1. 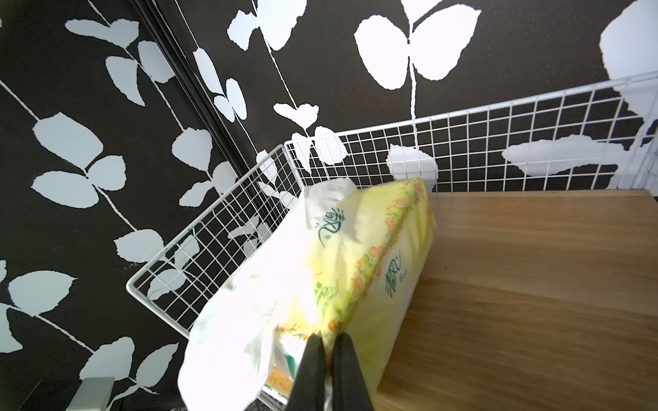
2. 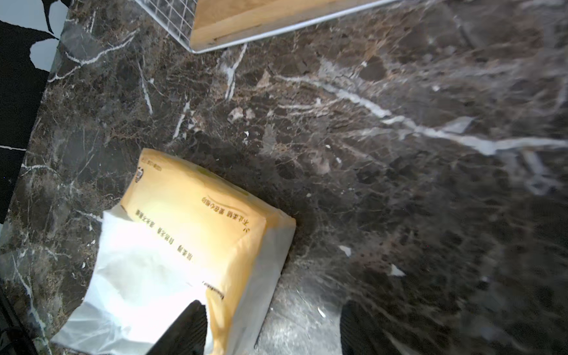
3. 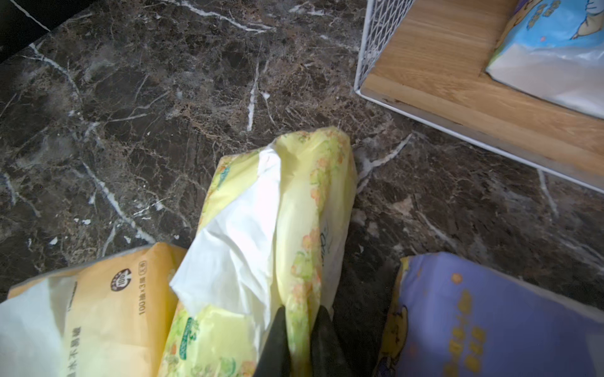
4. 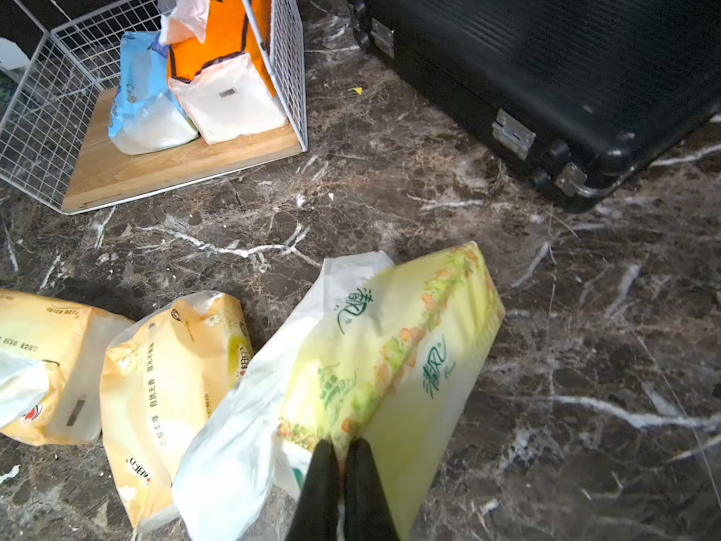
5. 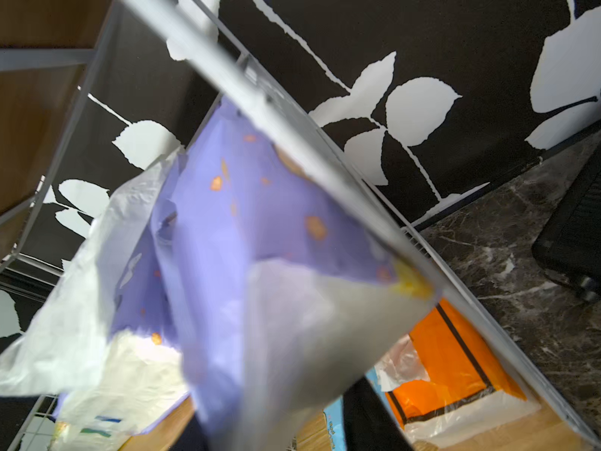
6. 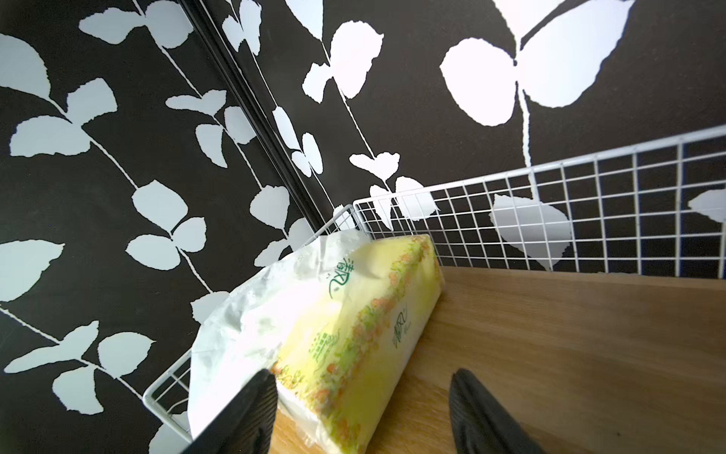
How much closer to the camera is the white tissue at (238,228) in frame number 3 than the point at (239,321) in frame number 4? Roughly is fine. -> 13 cm.
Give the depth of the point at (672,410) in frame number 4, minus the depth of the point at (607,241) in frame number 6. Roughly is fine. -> -6 cm.
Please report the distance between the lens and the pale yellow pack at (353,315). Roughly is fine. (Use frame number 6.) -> 13 cm.
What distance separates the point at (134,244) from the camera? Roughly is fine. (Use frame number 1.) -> 53 cm.
